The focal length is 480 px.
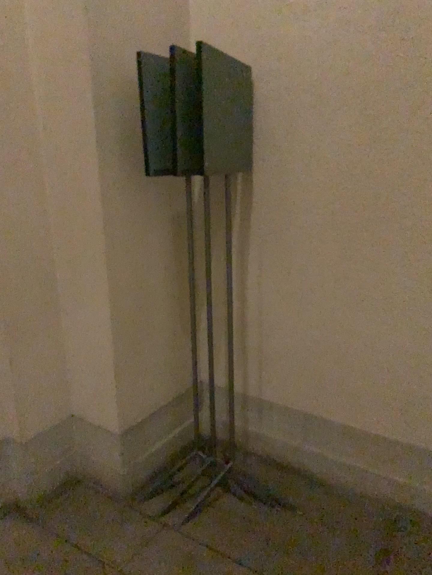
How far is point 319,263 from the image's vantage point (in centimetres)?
198

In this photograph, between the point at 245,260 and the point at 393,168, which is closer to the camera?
the point at 393,168

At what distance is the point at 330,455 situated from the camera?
2148 millimetres

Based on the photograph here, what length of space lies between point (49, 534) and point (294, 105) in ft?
6.47

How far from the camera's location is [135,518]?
1.99 metres

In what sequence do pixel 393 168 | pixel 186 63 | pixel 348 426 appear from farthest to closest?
pixel 348 426
pixel 393 168
pixel 186 63

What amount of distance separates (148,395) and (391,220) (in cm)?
129

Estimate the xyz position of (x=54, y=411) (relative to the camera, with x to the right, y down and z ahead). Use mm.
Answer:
(-712, 575, 2104)

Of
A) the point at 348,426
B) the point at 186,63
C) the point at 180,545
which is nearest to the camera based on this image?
the point at 186,63

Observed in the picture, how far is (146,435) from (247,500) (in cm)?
53

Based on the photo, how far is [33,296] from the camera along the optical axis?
1939mm

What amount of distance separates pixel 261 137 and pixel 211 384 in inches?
48.1

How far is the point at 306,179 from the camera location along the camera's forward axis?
1923mm

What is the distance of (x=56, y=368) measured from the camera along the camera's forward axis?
207cm

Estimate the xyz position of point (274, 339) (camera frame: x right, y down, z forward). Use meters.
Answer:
(0.27, 0.27, 2.19)

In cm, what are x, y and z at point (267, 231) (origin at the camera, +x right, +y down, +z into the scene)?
(23, -22, 207)

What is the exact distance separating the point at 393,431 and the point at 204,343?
3.04 ft

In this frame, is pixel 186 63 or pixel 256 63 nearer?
pixel 186 63

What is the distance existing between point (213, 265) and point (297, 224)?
17.7 inches

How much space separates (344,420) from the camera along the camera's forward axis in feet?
6.82

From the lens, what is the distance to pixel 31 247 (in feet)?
6.22

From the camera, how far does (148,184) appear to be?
2006 millimetres

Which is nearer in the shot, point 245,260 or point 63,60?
point 63,60
